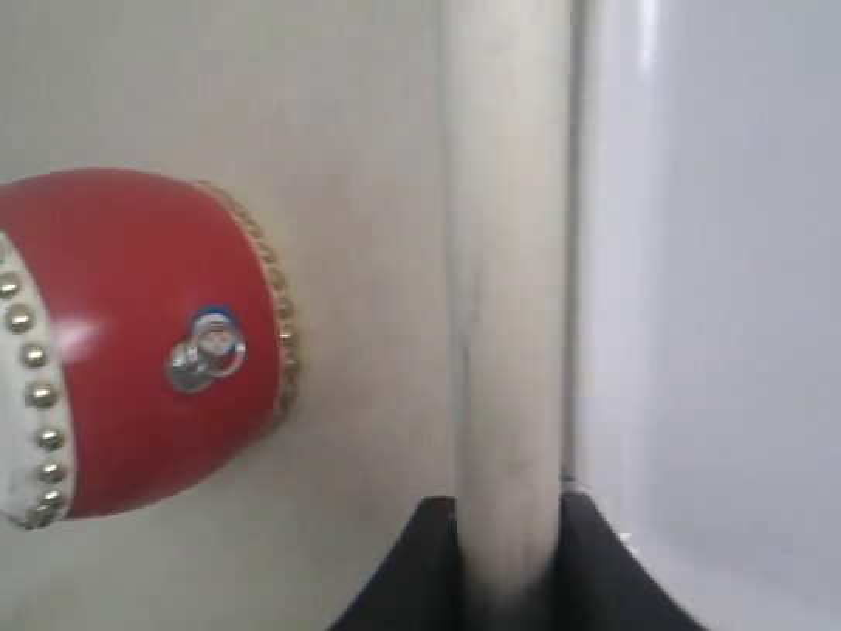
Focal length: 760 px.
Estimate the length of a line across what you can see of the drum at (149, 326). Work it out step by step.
Physical size ≈ 12.6 cm
Endpoints: (149, 174), (149, 503)
Size in the image = 503 - 174 = 329 px
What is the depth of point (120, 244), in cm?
26.5
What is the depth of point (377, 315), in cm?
28.4
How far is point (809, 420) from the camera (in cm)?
18.5
